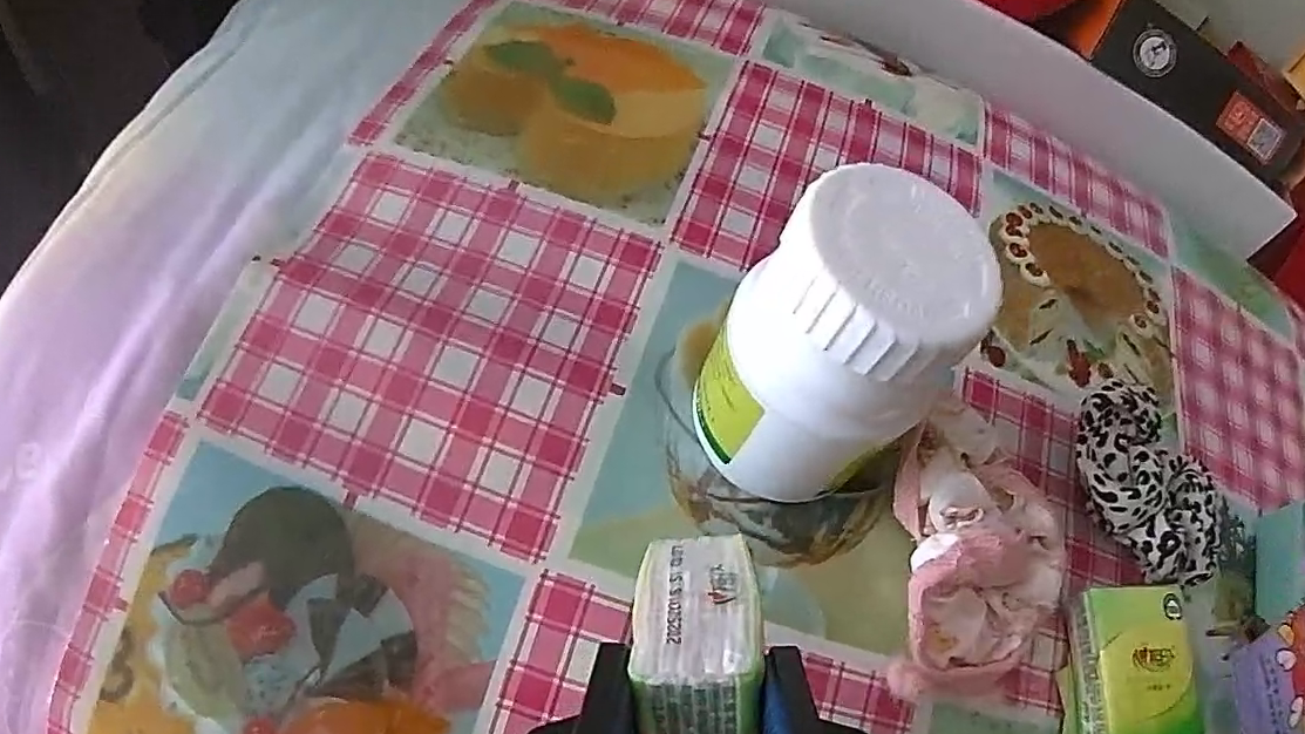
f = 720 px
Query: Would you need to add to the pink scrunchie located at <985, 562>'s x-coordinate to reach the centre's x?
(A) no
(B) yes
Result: (A)
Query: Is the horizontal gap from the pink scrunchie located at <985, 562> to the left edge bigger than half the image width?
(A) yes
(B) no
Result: (A)
